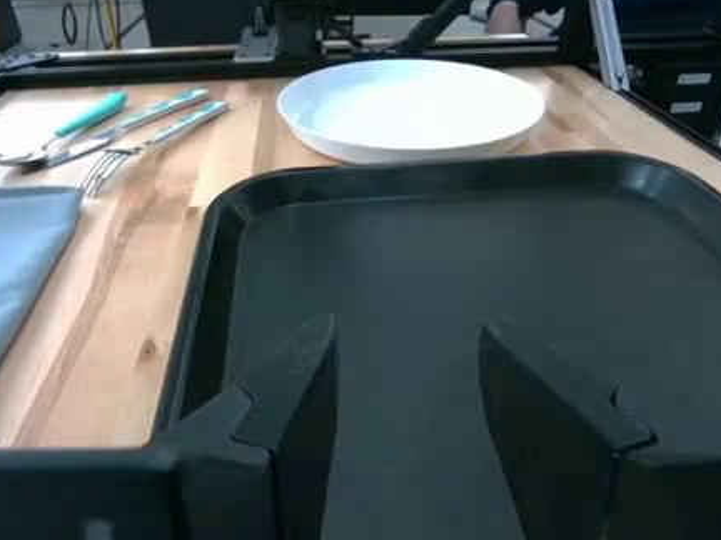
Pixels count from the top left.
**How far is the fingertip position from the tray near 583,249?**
27.5 cm in a straight line.

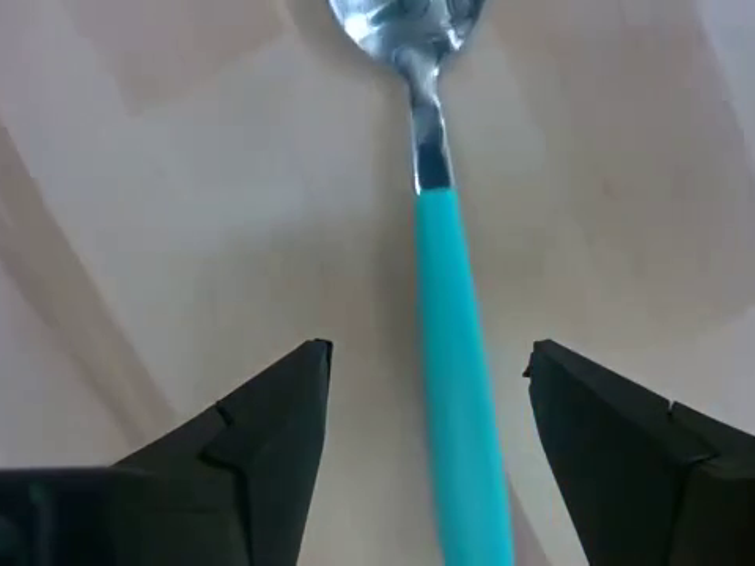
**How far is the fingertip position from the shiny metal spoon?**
8.0 cm in a straight line.

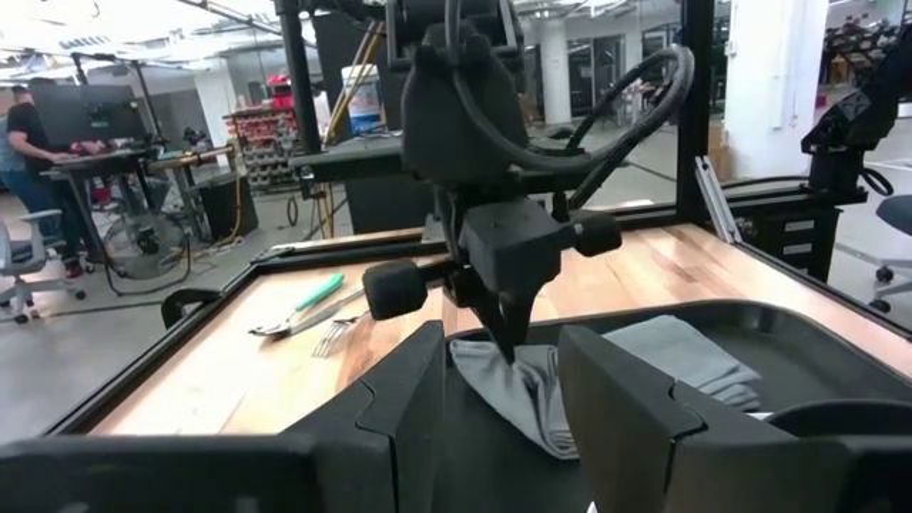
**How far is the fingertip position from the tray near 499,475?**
23.5 cm in a straight line.

